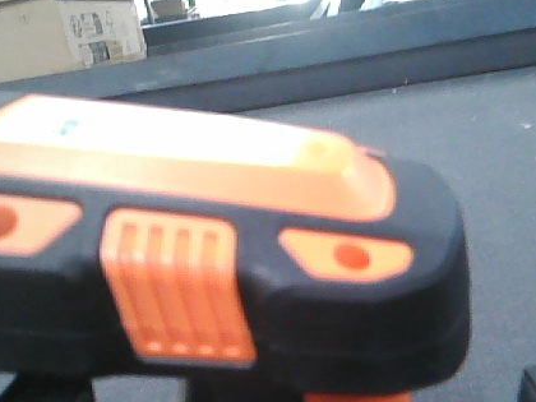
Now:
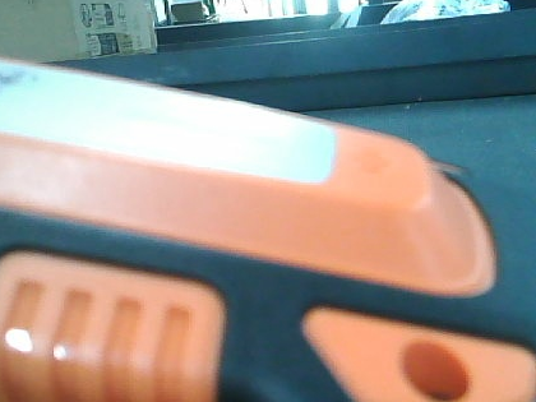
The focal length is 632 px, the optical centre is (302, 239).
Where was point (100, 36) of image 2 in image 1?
[91, 45]
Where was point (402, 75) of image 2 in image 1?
[387, 60]
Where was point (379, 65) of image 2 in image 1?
[364, 52]
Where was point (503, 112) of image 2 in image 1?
[487, 89]
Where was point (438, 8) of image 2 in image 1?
out of view
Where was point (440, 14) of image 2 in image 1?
out of view
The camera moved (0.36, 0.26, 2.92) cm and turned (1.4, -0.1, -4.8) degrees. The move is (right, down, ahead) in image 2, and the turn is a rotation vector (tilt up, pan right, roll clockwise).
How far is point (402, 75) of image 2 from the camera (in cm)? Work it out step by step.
Match in image 1: (387, 60)
Lens distortion: small
Corrected for the turn = (387, 60) rotated by (-1.4, 0.1, 4.8) degrees = (402, 84)
Shift in y = 84 - 75 = 9 px, too small to triangulate
Depth ≈ 70.6 cm
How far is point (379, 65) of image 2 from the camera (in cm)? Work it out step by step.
Match in image 1: (364, 52)
Lens distortion: small
Corrected for the turn = (364, 52) rotated by (-1.4, 0.1, 4.8) degrees = (379, 74)
Shift in y = 74 - 65 = 9 px, too small to triangulate
Depth ≈ 70.2 cm
